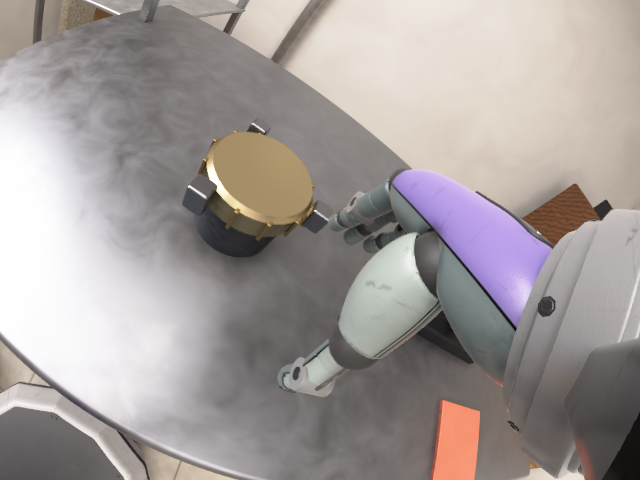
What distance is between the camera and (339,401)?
0.30 m

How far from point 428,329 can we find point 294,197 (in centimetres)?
30.3

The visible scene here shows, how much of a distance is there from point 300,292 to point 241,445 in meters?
0.20

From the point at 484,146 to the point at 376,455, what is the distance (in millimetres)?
1532

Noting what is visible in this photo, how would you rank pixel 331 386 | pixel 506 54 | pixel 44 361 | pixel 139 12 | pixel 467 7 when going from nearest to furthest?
pixel 331 386 < pixel 44 361 < pixel 139 12 < pixel 467 7 < pixel 506 54

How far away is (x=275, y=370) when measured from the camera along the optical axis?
0.905 ft

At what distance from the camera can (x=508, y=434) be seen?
18.22 inches

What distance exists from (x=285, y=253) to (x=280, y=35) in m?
1.32

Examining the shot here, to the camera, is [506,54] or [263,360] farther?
[506,54]

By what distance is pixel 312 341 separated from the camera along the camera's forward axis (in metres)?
0.32

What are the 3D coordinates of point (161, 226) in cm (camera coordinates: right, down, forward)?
(-17.8, -1.5, 27.7)

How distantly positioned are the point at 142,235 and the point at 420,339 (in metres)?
0.44

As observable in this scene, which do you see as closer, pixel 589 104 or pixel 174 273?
pixel 174 273

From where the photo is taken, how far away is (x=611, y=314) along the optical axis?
24 mm

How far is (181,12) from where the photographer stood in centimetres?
52.9

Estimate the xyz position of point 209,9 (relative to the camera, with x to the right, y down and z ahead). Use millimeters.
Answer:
(-360, -752, 635)

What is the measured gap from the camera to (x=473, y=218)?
0.228ft

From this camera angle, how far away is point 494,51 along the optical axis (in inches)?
36.18

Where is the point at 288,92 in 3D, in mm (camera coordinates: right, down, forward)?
(-74, -344, 584)

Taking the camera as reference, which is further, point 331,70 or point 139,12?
point 331,70

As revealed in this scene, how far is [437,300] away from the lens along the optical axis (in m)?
0.08

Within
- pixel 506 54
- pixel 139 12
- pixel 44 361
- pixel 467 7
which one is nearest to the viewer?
pixel 44 361

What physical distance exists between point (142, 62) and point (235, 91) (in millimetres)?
199
